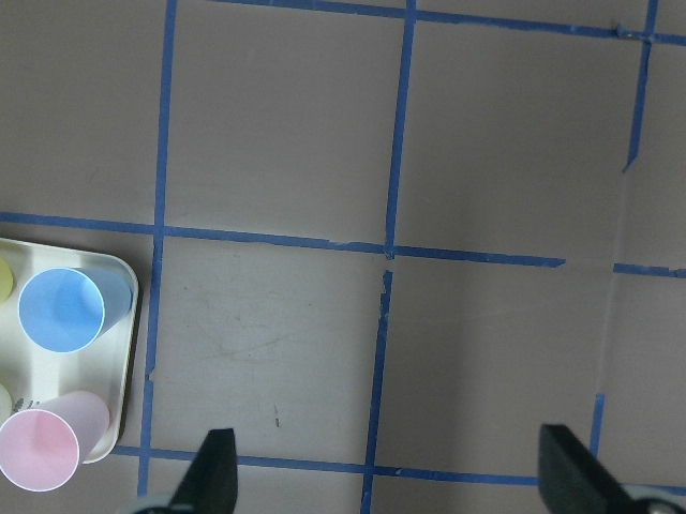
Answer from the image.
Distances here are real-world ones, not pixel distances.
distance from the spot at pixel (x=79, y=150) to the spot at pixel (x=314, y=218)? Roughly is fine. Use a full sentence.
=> Measured point to point, the spot at pixel (x=79, y=150) and the spot at pixel (x=314, y=218) are 248 millimetres apart.
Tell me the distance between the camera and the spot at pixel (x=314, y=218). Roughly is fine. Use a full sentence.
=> In this image, the depth of the spot at pixel (x=314, y=218) is roughly 514 millimetres.
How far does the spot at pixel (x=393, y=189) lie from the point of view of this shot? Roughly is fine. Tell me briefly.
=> The spot at pixel (x=393, y=189) sits 513 millimetres from the camera.
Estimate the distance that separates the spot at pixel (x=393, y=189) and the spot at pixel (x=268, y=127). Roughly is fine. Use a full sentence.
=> The distance of the spot at pixel (x=393, y=189) from the spot at pixel (x=268, y=127) is about 142 millimetres.
